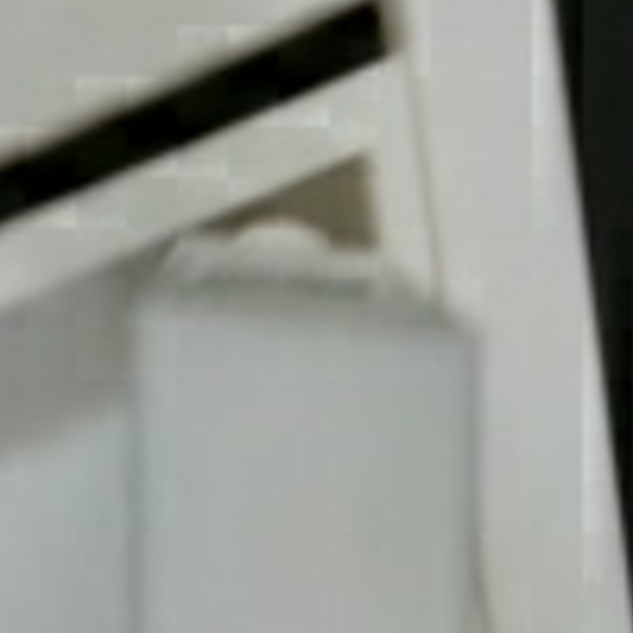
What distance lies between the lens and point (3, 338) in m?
0.173

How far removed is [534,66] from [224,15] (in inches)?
1.79

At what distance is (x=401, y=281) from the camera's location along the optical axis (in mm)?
145

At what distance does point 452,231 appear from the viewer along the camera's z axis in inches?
5.95

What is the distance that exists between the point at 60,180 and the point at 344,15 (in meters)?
0.048

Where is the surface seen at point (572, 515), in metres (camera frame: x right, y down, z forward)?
(0.039, 0.017, 0.154)

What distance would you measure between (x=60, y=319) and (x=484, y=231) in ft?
0.243

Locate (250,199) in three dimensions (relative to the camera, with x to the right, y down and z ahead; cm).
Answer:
(-1.0, -1.0, 15.0)

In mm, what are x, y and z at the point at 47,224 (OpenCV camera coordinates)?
(-40, -8, 148)

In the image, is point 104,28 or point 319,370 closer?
point 319,370

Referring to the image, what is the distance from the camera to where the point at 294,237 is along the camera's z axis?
0.148m

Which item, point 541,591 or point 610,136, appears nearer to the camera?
point 541,591

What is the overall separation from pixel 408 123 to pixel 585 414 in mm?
36

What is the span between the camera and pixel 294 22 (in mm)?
149

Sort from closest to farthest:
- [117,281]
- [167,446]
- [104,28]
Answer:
[167,446], [104,28], [117,281]

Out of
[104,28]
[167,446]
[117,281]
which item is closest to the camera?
[167,446]

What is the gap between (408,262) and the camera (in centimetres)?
15.0

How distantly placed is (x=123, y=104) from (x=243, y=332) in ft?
0.236

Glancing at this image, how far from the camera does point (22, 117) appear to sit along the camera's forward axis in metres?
0.146

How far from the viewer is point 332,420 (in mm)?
84

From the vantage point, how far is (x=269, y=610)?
83 millimetres

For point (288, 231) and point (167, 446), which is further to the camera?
point (288, 231)

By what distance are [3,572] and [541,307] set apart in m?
0.096
